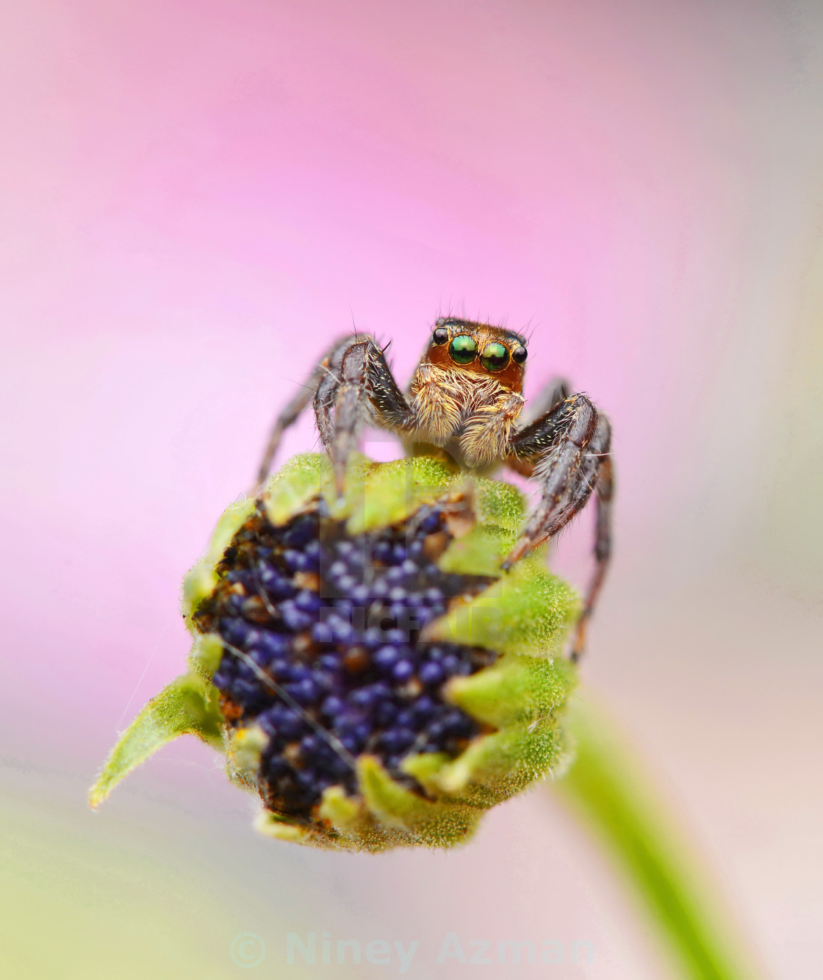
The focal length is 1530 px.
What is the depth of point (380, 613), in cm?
3.4
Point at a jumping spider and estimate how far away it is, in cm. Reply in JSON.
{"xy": [469, 425], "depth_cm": 4.2}
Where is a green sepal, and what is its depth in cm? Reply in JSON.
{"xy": [514, 613], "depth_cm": 3.5}
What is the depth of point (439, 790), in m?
0.034
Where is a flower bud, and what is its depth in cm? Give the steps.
Position in the image: (370, 654)
Edges: (116, 748), (574, 599)
Span in pixels = sqrt((574 - 116)^2 + (748 - 599)^2) = 482 px
True span: about 1.1 cm
Depth = focal length * true span / span in pixels = 1530 * 1.1 / 482 = 3.5 cm
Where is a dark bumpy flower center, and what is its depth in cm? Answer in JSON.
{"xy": [339, 648], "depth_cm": 3.4}
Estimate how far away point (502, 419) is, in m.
0.043
